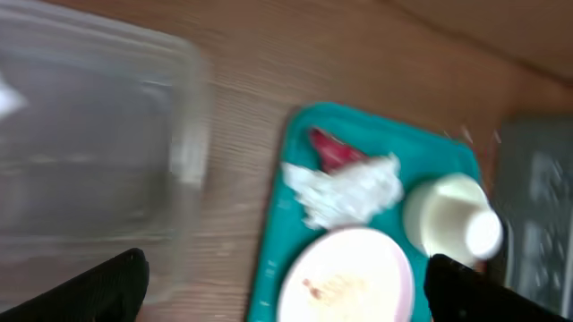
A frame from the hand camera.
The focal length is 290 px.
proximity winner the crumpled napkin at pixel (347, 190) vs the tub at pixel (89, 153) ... tub
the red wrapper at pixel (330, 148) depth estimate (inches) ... 12.7
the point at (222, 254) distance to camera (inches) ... 12.6
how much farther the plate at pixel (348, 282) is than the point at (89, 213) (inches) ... 3.6
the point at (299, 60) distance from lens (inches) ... 13.5
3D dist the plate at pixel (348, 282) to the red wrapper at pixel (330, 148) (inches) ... 6.8
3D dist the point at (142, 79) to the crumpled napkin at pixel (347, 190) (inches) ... 9.6
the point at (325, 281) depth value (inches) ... 13.9
